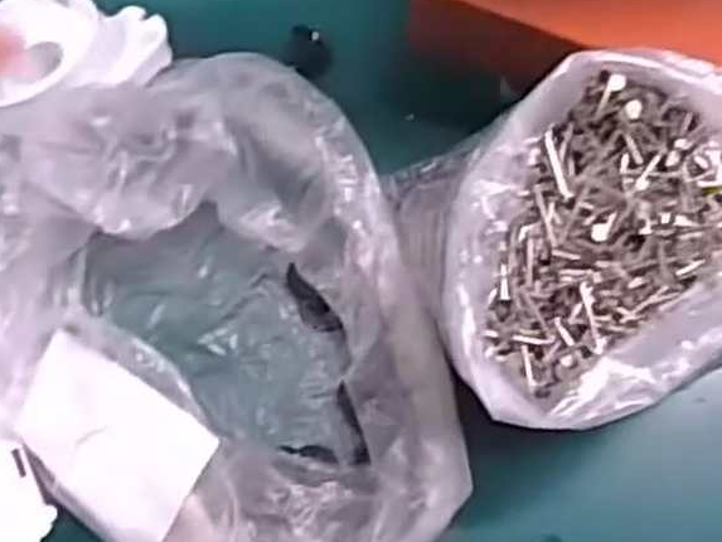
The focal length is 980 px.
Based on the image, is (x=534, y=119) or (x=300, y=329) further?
(x=300, y=329)

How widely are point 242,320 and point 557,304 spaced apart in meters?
0.14

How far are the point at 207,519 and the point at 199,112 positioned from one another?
14.5cm

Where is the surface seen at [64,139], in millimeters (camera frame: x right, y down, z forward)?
(-102, -45, 341)

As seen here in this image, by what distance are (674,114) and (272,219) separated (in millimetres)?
148

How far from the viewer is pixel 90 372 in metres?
0.35

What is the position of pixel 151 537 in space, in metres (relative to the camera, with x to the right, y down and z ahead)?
(-0.076, 0.096, 0.344)

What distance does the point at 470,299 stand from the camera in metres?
0.29

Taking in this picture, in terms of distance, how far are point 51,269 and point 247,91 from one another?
10.3 cm

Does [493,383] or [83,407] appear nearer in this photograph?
[493,383]

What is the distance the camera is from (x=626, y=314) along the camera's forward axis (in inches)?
11.77

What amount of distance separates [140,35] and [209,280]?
0.10 metres

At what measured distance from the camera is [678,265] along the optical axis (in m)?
0.30

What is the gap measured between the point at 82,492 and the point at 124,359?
54 millimetres

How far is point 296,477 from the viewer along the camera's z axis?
0.35 m

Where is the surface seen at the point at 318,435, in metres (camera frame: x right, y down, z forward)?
(-0.017, 0.064, 0.374)

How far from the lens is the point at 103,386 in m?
0.35

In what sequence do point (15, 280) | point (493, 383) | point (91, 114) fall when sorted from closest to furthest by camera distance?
point (493, 383)
point (91, 114)
point (15, 280)

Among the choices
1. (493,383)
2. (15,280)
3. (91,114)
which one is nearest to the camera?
(493,383)

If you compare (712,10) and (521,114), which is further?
(712,10)

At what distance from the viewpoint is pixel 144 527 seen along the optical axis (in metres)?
0.35

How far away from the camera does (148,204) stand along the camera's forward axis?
1.167ft

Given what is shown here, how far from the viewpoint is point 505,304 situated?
302mm
